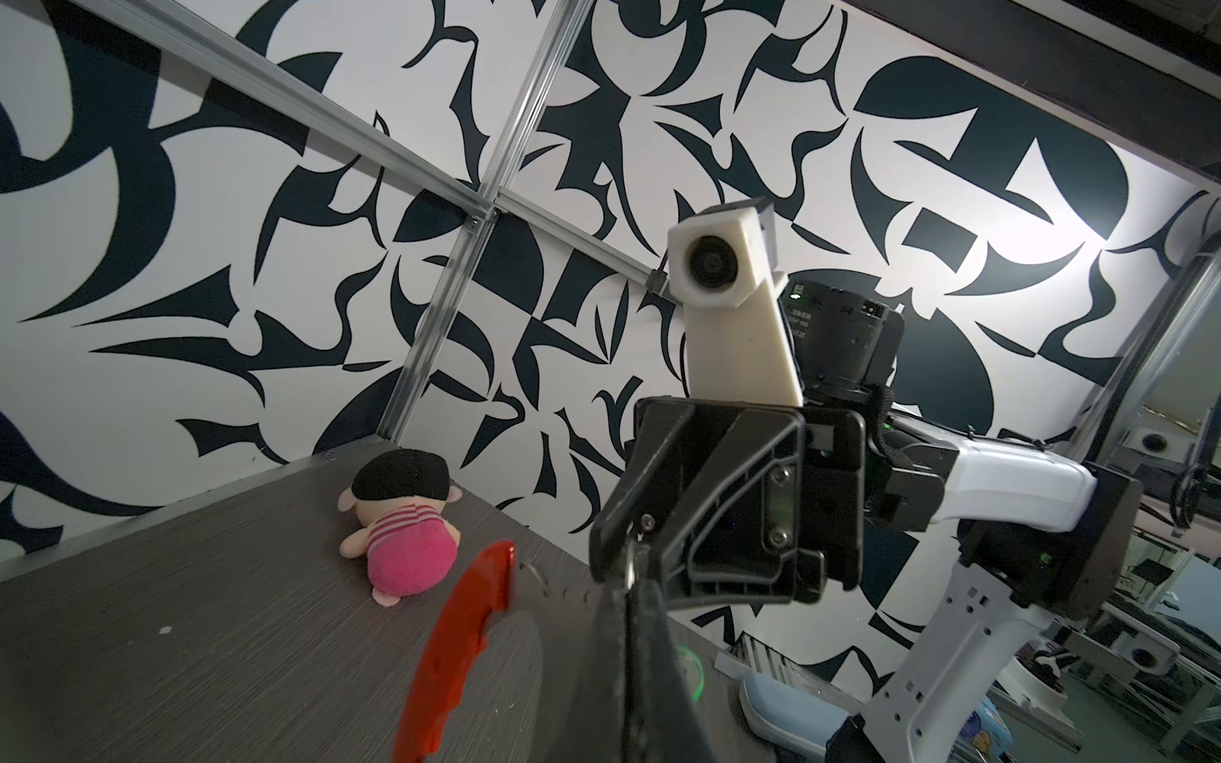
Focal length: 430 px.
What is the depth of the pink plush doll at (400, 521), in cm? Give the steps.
Physical span ~ 16.9 cm
Opposite edges: (368, 463), (435, 584)
Span in pixels = sqrt((435 - 368)**2 + (584 - 463)**2) = 138 px
Depth = focal length * physical span / span in pixels = 430 * 16.9 / 138 = 52.7 cm
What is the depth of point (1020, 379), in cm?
68.0
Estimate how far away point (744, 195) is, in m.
0.71
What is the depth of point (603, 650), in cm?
7.1
